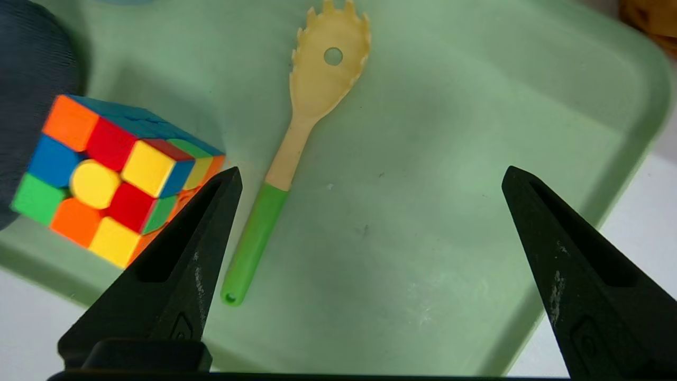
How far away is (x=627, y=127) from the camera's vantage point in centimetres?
19.8

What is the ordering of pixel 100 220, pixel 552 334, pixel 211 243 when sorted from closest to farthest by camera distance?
pixel 211 243
pixel 100 220
pixel 552 334

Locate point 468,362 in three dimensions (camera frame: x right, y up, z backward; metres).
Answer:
(0.080, -0.105, -0.215)

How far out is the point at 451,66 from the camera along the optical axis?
20.0 cm

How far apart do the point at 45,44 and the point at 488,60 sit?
22.9 cm

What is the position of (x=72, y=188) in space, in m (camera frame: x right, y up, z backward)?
(-0.118, 0.003, -0.149)

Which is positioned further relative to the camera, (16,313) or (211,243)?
(16,313)

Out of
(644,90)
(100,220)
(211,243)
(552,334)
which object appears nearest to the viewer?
(211,243)

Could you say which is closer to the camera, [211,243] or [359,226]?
[211,243]

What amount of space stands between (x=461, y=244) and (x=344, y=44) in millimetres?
134

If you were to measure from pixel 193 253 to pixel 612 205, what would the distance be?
22.1 centimetres

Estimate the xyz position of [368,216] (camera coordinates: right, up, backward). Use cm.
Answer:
(1.7, -1.3, -20.7)

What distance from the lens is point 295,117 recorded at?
0.632 feet

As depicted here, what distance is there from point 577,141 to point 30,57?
0.29m

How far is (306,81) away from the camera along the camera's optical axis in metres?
0.19

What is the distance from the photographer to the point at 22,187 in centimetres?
15.0

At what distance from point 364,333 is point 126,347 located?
0.17 m

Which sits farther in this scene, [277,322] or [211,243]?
[277,322]

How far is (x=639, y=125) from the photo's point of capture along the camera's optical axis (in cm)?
19.5

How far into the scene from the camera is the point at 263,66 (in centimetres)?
20.2

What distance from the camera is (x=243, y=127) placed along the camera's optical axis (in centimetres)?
20.4

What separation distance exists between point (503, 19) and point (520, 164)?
84 millimetres

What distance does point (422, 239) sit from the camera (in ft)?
0.68
